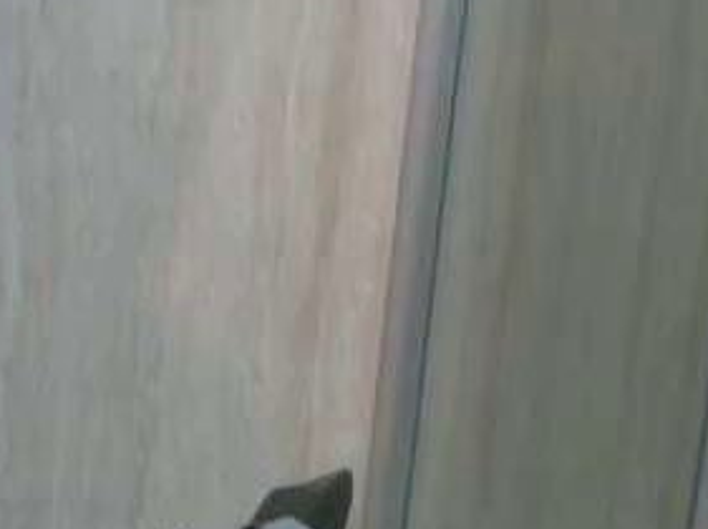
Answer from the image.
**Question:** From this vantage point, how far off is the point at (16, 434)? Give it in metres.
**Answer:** Roughly 0.735 metres.

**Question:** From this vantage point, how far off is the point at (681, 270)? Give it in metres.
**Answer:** Roughly 0.607 metres.

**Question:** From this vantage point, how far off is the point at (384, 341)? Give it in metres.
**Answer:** Roughly 0.880 metres.

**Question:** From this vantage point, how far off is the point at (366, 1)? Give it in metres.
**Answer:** Roughly 0.811 metres.

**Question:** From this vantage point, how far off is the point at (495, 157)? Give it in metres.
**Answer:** Roughly 0.797 metres.

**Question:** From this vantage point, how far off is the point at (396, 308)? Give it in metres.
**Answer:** Roughly 0.867 metres.

